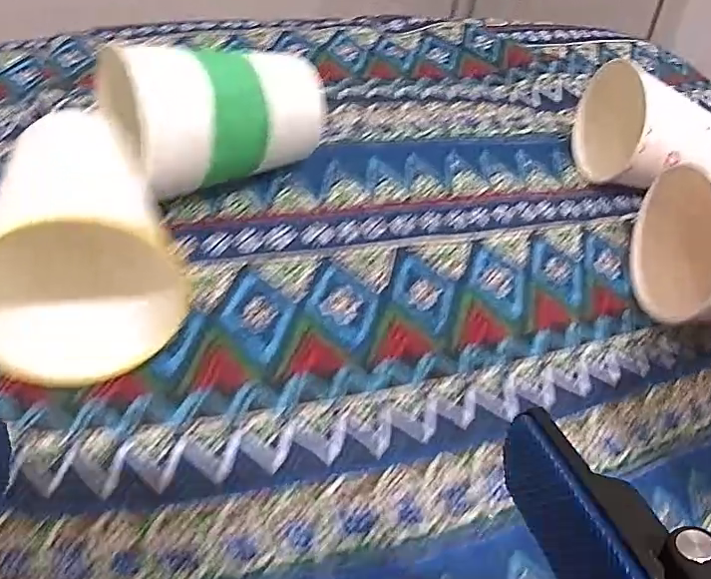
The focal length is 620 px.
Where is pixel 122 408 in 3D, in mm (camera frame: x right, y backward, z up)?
(-79, -199, -42)

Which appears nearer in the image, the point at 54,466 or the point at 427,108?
the point at 54,466

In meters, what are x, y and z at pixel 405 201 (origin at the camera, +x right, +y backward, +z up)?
(0.025, -0.300, 0.043)

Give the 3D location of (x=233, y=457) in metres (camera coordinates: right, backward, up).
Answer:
(-0.039, -0.196, -0.056)

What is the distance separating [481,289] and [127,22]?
947mm

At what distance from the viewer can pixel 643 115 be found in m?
0.296

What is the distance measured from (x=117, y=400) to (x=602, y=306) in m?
0.217

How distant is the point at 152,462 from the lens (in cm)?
18.8

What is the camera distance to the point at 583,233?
0.311m

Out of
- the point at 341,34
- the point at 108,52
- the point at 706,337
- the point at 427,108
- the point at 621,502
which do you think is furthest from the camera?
the point at 341,34

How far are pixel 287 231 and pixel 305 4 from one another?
932 mm

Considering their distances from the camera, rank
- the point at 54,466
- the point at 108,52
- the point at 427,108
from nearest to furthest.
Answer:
the point at 54,466
the point at 108,52
the point at 427,108

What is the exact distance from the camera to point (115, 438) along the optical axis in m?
0.191

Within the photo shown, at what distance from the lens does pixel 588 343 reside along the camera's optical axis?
0.851 ft

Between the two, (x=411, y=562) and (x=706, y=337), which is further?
(x=706, y=337)

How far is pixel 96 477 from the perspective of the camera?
0.180 meters

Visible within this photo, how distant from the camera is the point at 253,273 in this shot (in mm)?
251

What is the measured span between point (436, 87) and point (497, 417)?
23.9cm

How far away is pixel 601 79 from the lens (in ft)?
1.103

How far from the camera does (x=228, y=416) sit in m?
0.206

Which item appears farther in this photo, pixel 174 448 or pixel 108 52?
pixel 108 52

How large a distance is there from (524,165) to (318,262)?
5.97 inches

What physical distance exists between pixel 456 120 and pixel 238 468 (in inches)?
9.76
